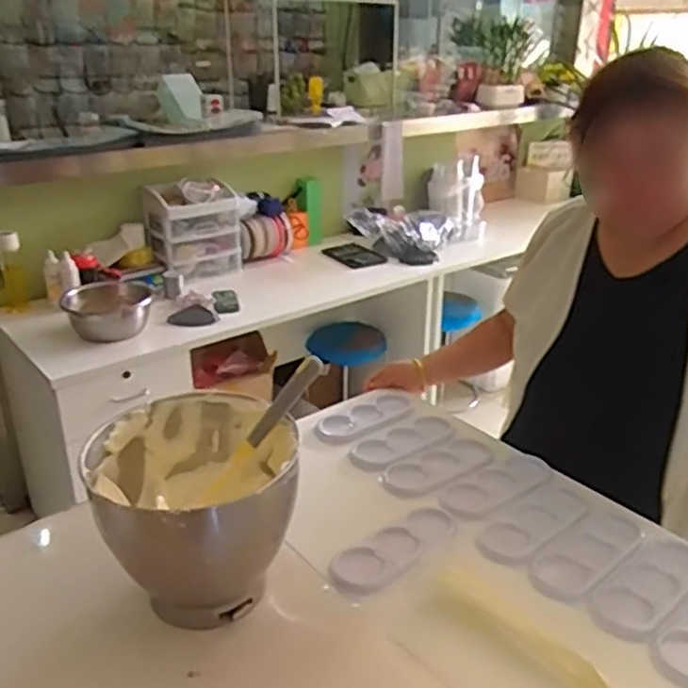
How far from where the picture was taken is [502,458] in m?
1.179

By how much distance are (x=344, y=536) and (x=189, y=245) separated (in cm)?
186.3

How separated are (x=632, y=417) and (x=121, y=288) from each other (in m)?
1.657

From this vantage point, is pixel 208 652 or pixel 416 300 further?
pixel 416 300

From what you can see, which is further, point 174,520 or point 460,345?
point 460,345

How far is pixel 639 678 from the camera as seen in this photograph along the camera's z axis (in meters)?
0.773

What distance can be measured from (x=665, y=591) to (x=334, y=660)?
0.432 meters

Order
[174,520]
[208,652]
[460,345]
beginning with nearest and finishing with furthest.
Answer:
[174,520] < [208,652] < [460,345]

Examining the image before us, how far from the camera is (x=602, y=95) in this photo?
1016 millimetres

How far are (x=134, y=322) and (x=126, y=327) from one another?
1.04 inches

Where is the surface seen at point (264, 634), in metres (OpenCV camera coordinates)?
(-0.096, 0.352, 0.844)

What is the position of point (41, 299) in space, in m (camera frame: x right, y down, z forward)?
(-1.034, -0.153, 2.385)

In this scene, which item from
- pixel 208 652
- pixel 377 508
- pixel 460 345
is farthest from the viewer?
pixel 460 345

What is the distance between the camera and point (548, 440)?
1.230 metres

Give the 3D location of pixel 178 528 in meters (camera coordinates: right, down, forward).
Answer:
(-0.172, 0.191, 0.723)

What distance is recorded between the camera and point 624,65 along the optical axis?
991 millimetres

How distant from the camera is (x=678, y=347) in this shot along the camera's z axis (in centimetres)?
108.5

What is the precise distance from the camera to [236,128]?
280.6 cm

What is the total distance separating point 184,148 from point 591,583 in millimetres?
2318

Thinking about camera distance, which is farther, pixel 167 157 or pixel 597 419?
pixel 167 157

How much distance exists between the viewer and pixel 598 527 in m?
1.007

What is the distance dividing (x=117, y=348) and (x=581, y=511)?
56.78 inches

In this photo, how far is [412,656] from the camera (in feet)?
2.658
